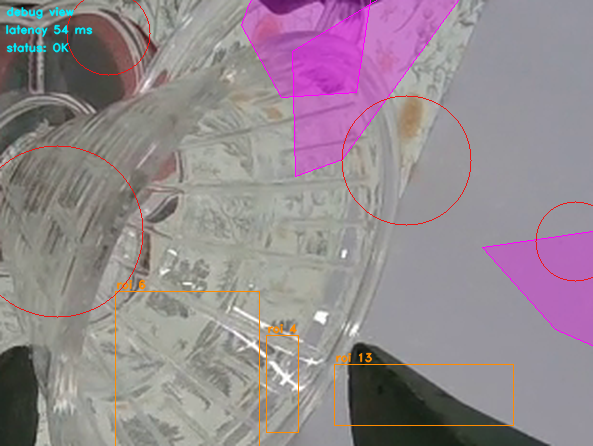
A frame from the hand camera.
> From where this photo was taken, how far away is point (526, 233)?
60 centimeters
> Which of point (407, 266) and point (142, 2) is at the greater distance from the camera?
Point (407, 266)
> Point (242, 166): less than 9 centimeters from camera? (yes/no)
No
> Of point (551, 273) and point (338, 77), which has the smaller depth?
Point (338, 77)
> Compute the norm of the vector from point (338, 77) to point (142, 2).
26 centimeters
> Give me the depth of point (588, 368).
54 centimeters
